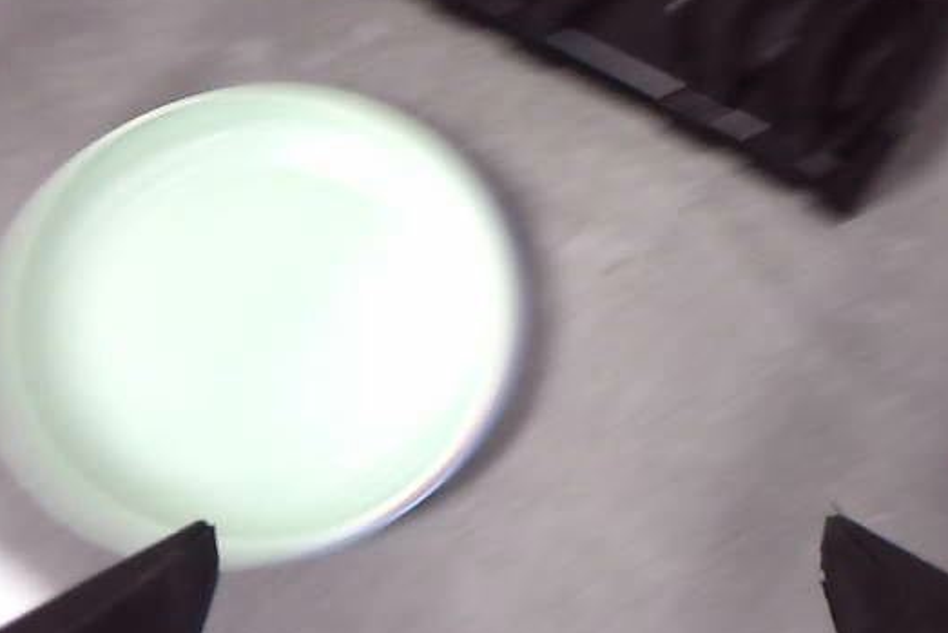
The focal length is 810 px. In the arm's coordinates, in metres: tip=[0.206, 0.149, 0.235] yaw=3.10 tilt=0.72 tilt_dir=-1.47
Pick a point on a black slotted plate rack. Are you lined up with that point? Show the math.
Black slotted plate rack: pixel (687, 26)
Where the gripper would land if it went straight down: (580, 602)
Offset right in the picture ≈ 0.053 m
Offset up in the picture ≈ 0.249 m
Picture right, in the arm's axes = (cos(yaw), sin(yaw)) = (cos(3.10), sin(3.10)) = (-0.999, 0.042)
Picture up, in the arm's axes = (-sin(yaw), cos(yaw)) = (-0.042, -0.999)
Move = offset right × picture right + offset up × picture up = 0.053 × (-0.999, 0.042) + 0.249 × (-0.042, -0.999) = (-0.063, -0.247) m
New position = tip + move = (0.206, 0.149) + (-0.063, -0.247) = (0.143, -0.098) m
Length of the move = √((-0.063)² + (-0.247)²) = 0.255 m
Lined up (within 0.02 m)? 0.255 ≥ 0.02, so no
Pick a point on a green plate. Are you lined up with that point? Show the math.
Green plate: pixel (260, 318)
Where the gripper would land if it went straight down: (580, 602)
Offset right in the picture ≈ -0.139 m
Offset up in the picture ≈ 0.118 m
Picture right, in the arm's axes = (cos(yaw), sin(yaw)) = (cos(3.10), sin(3.10)) = (-0.999, 0.042)
Picture up, in the arm's axes = (-sin(yaw), cos(yaw)) = (-0.042, -0.999)
Move = offset right × picture right + offset up × picture up = -0.139 × (-0.999, 0.042) + 0.118 × (-0.042, -0.999) = (0.134, -0.124) m
New position = tip + move = (0.206, 0.149) + (0.134, -0.124) = (0.340, 0.025) m
Length of the move = √(0.134² + (-0.124)²) = 0.183 m
Lined up (within 0.02 m)? 0.183 ≥ 0.02, so no
